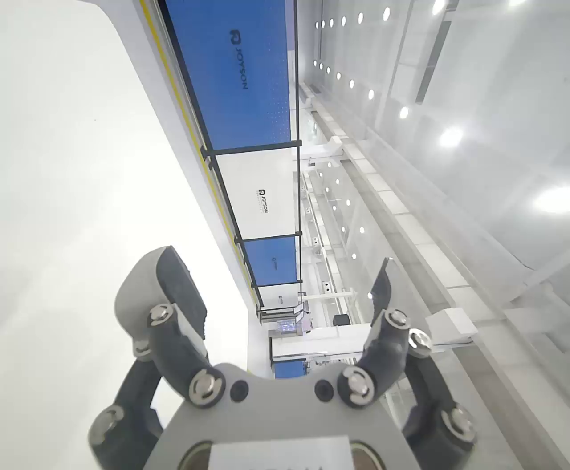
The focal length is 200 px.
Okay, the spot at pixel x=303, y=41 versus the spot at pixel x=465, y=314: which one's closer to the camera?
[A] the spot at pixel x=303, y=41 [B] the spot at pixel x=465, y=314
B
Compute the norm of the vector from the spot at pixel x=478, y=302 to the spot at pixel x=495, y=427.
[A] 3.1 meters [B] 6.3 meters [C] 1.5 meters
C
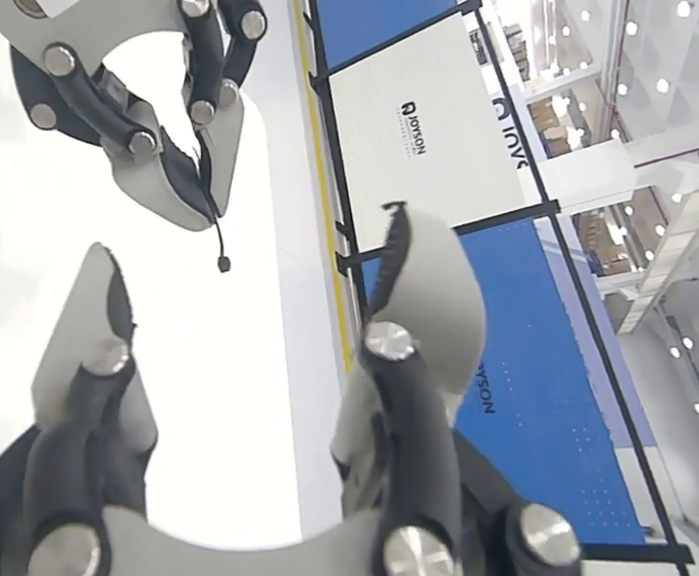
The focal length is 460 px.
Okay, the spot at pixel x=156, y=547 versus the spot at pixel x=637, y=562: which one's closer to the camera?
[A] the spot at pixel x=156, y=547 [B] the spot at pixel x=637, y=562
A
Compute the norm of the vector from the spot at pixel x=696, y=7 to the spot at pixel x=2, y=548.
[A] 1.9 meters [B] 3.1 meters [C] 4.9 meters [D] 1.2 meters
C
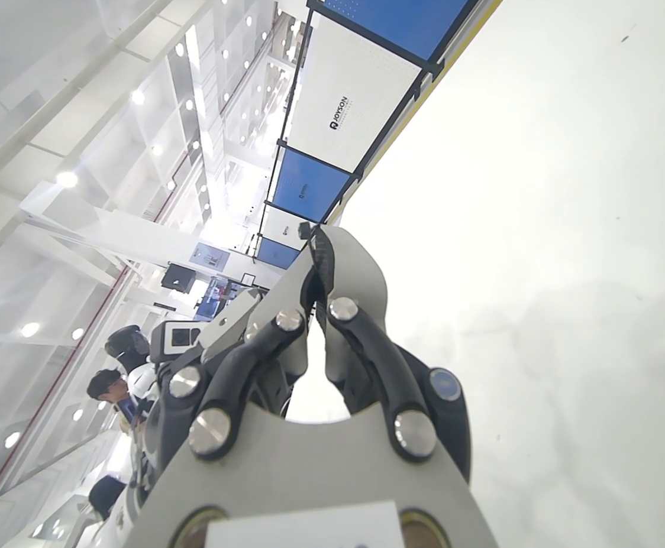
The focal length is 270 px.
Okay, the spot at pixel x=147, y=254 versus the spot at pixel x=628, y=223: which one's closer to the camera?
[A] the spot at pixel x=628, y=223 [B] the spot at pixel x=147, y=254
A
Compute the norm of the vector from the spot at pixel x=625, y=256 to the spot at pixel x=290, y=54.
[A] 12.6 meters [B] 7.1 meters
B
